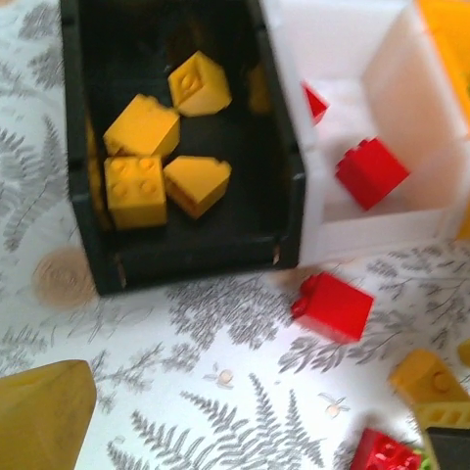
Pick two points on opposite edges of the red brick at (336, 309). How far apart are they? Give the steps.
Actual span ≈ 4.7 cm
Edges: (300, 291), (365, 324)
Span in pixels = sqrt((365 - 300)^2 + (324 - 291)^2) = 73 px
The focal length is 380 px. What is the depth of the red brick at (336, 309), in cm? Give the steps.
Depth = focal length * actual span / span in pixels = 380 * 4.7 / 73 = 24.5 cm
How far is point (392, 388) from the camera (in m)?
0.262
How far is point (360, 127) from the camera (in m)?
0.329
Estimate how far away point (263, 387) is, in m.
0.243
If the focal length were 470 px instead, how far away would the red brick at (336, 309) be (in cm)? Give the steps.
Depth = focal length * actual span / span in pixels = 470 * 4.7 / 73 = 30.3 cm
